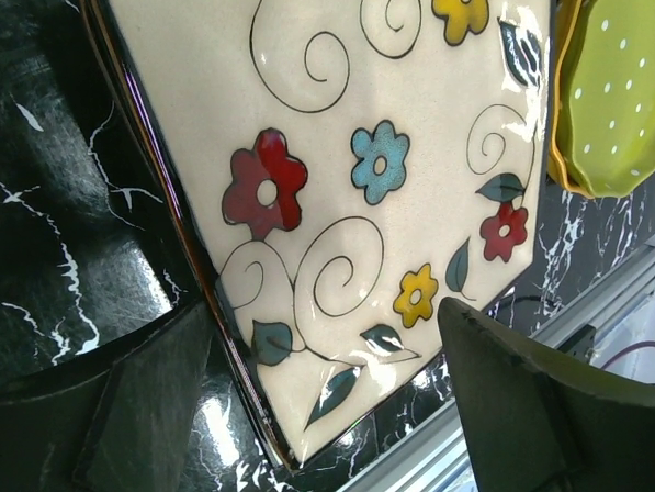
[INFO] depth of the surface at [437, 331]: 0.237 m
[INFO] depth of the surface at [294, 328]: 0.176 m
[INFO] depth of the surface at [309, 213]: 0.166 m
[INFO] depth of the surface at [65, 286]: 0.171 m
[INFO] depth of the surface at [574, 336]: 0.501 m
